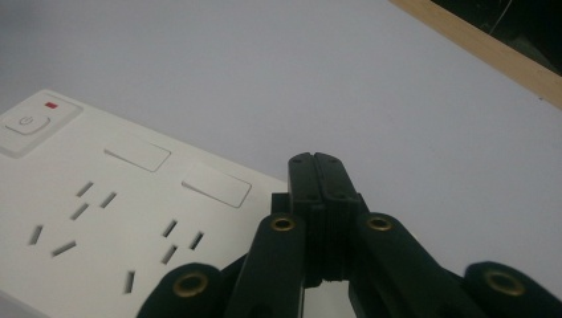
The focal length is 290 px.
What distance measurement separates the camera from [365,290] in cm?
6.7

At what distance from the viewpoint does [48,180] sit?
0.127 m

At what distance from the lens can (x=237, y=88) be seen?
213 mm

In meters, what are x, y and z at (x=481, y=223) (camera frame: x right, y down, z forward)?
(0.112, 0.036, 0.159)

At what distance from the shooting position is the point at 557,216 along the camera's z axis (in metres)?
0.166

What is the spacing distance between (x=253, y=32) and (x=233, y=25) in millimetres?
21

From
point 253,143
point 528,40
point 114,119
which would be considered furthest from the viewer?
point 528,40

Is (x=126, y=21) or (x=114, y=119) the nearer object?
(x=114, y=119)

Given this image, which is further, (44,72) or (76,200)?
(44,72)

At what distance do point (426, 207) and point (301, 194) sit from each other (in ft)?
0.371

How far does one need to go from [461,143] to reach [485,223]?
0.197 feet

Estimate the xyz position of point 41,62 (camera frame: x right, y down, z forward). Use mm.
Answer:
(-177, -71, 212)

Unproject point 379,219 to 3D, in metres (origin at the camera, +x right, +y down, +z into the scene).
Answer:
(0.025, 0.015, 0.073)

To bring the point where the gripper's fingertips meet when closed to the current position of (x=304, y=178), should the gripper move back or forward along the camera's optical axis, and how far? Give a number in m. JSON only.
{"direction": "back", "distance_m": 0.022}

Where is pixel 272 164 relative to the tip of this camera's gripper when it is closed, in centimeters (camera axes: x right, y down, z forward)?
(-1.4, -0.3, 6.0)

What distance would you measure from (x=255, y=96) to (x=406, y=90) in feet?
0.394

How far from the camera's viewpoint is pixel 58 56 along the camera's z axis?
0.219m

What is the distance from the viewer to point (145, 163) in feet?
0.450

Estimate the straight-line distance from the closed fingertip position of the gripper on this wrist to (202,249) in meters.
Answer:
0.050

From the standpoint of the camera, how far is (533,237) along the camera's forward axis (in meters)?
0.156

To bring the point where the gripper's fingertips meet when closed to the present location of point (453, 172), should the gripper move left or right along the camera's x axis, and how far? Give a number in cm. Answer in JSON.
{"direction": "right", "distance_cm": 10.0}

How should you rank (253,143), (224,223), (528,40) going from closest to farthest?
(224,223) < (253,143) < (528,40)

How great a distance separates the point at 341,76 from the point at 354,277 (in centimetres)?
19.0

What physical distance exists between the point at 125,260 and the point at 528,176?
0.231 m

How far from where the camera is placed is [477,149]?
194 mm

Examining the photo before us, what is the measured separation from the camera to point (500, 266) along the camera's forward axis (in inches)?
2.25

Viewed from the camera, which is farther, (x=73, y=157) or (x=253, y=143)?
(x=253, y=143)
